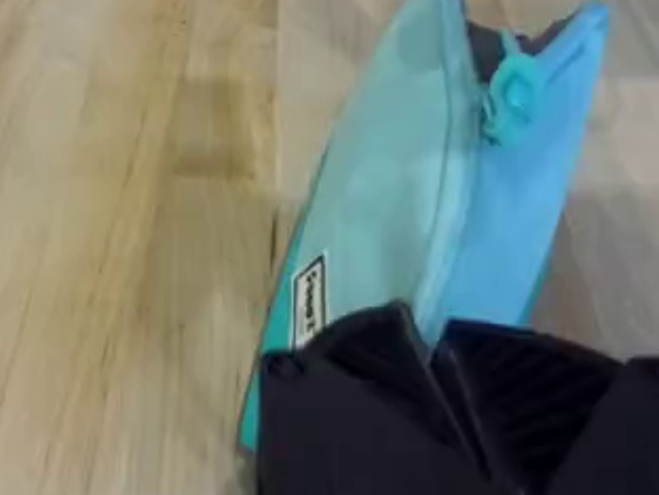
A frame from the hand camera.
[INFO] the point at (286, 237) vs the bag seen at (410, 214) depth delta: 98mm.
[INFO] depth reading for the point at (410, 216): 229mm.
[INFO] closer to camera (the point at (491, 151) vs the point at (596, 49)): The point at (491, 151).
